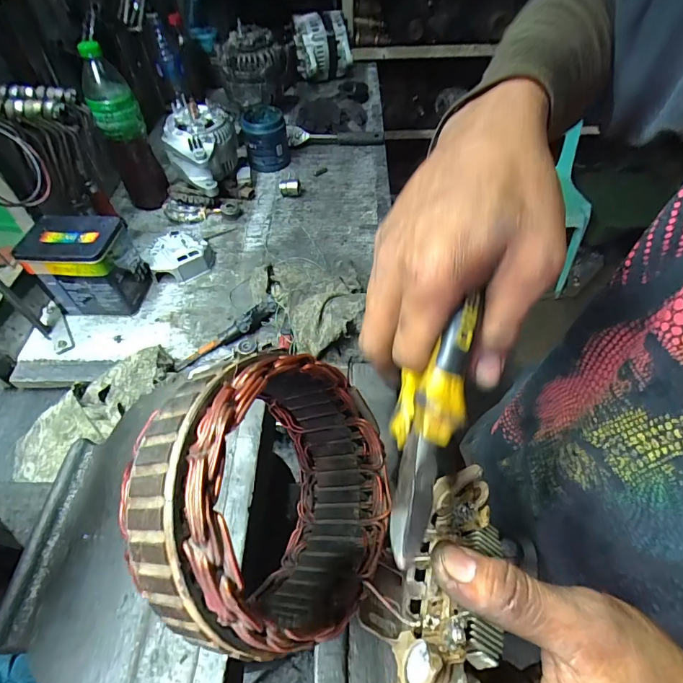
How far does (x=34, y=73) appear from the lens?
0.599 meters

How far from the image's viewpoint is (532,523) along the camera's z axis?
363 mm

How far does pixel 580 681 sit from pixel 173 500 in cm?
16.3

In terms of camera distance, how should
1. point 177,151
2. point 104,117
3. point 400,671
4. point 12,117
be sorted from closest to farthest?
point 400,671 < point 12,117 < point 104,117 < point 177,151

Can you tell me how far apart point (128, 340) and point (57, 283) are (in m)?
0.127

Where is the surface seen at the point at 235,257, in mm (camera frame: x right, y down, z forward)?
(-195, -155, 741)

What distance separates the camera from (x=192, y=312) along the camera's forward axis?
0.657 m

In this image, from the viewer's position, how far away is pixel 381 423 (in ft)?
0.869

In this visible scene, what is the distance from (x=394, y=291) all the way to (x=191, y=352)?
49.4cm

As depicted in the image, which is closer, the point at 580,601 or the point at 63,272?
the point at 580,601

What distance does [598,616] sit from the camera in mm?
157

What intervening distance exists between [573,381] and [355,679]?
10.56 inches

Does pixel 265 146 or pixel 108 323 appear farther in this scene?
pixel 265 146

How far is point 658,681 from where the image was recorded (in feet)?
0.485

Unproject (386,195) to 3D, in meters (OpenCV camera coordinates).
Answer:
(0.096, -0.306, 0.849)

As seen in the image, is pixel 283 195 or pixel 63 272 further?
pixel 283 195

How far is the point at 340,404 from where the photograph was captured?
0.210 meters

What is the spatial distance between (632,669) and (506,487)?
0.289 m

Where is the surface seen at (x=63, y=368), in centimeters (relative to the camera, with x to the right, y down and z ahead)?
(-41.5, 4.0, 60.3)

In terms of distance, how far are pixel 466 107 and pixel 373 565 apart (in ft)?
0.769

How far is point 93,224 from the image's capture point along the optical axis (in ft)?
1.963

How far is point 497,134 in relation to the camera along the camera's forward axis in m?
0.180

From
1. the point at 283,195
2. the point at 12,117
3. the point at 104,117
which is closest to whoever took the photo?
the point at 12,117
